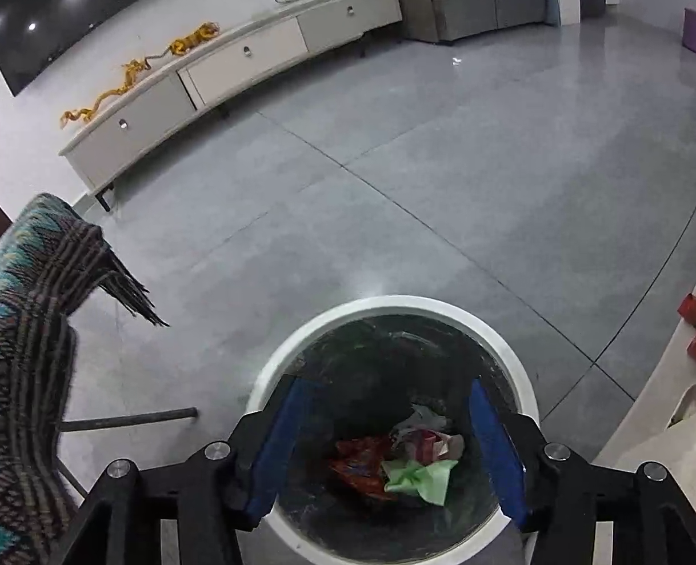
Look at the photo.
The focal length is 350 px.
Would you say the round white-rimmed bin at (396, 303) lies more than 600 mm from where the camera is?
no
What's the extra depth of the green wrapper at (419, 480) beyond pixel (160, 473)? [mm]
~261 mm
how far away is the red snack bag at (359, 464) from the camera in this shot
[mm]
~369 mm
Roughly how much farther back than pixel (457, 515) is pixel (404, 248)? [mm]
~441 mm
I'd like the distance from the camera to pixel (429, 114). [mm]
~1018 mm
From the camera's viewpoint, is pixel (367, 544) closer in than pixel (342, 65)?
yes
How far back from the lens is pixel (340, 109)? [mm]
~1202 mm
